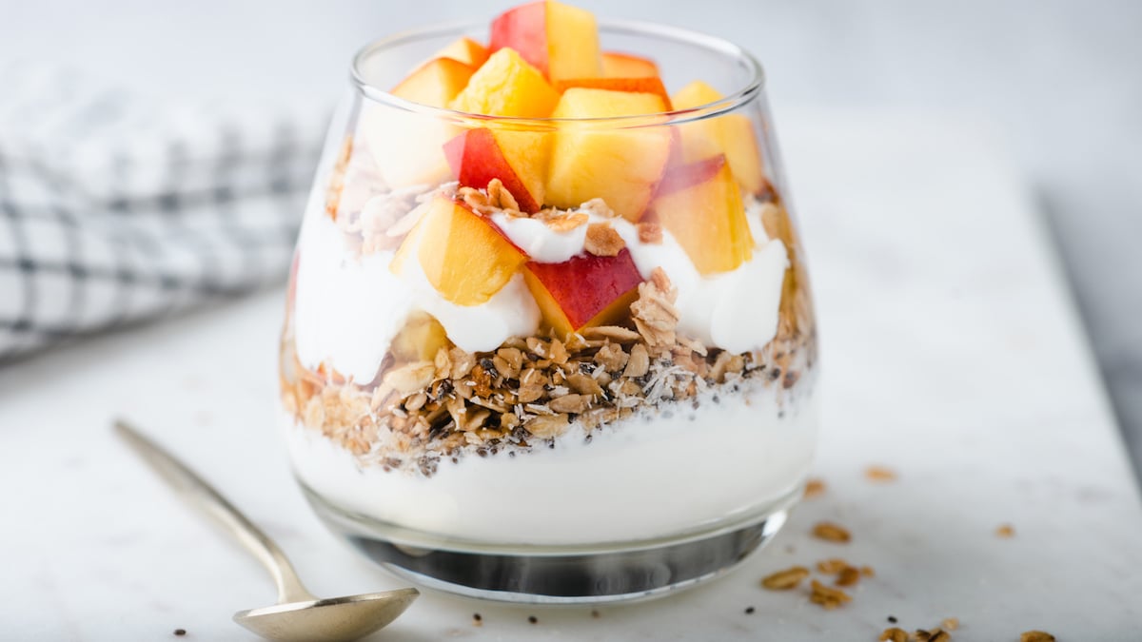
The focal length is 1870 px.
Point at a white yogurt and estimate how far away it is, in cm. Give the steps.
Position in the image: (590, 476)
Opposite edges: (303, 481), (810, 454)
Apparent span = √((810 − 303)² + (481 − 454)²) = 508 px
Physical span ≈ 8.5 cm
Depth = focal length × physical span / apparent span = 1870 × 8.5 / 508 = 31.3 cm
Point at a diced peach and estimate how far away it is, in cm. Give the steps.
Position in the image: (461, 253)
Opposite edges: (412, 231), (510, 277)
Apparent span = √((510 − 412)² + (277 − 231)²) = 108 px
Physical span ≈ 1.7 cm
Depth = focal length × physical span / apparent span = 1870 × 1.7 / 108 = 29.4 cm
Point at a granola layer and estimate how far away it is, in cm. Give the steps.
Position in the image: (537, 384)
Opposite edges: (299, 420), (811, 339)
Apparent span = √((811 − 299)² + (420 − 339)²) = 518 px
Physical span ≈ 8.4 cm
Depth = focal length × physical span / apparent span = 1870 × 8.4 / 518 = 30.3 cm
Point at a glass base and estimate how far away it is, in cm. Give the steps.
Position in the image: (555, 560)
Opposite edges: (319, 515), (764, 543)
Apparent span = √((764 − 319)² + (543 − 515)²) = 446 px
Physical span ≈ 7.7 cm
Depth = focal length × physical span / apparent span = 1870 × 7.7 / 446 = 32.3 cm
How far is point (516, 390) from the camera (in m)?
0.298
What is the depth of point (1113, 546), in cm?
36.6
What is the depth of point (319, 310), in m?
0.319
